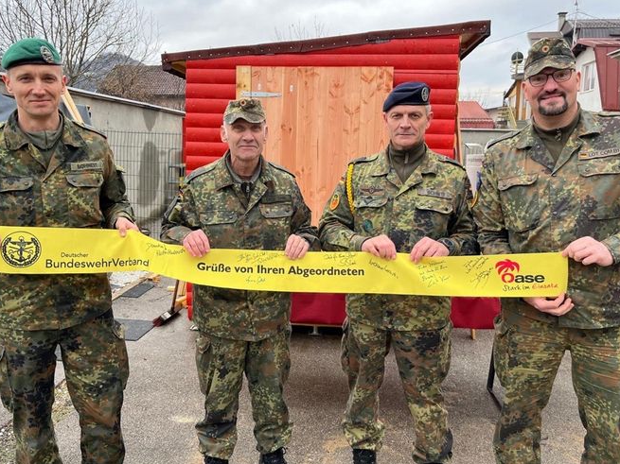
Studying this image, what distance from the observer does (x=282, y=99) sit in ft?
15.8

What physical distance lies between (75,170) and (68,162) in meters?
0.05

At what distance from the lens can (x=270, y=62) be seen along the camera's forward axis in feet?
15.7

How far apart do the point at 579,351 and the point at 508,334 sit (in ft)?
0.92

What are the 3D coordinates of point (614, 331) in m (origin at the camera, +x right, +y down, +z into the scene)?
(1.25, 0.41, 2.12)

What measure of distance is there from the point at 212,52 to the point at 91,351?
11.2 feet

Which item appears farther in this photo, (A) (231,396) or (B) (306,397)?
(B) (306,397)

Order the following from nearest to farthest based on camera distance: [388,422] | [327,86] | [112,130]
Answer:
[388,422]
[327,86]
[112,130]

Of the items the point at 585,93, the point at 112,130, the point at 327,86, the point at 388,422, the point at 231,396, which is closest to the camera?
the point at 231,396

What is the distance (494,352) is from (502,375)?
0.17 meters

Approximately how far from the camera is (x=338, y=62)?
4.75 metres

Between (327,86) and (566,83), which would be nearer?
(566,83)

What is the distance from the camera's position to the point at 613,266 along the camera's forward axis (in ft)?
6.92

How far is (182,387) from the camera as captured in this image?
3870mm

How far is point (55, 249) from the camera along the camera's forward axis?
2164 mm

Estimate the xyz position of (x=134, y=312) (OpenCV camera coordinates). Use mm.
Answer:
(-2031, 932, 5738)

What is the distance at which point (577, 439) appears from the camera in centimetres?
329

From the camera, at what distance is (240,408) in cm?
359

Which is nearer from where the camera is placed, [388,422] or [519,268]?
[519,268]

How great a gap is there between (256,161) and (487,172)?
111cm

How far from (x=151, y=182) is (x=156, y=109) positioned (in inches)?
86.8

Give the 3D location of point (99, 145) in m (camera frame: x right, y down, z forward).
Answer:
(-1.00, -0.41, 2.34)

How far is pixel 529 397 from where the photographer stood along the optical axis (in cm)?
225
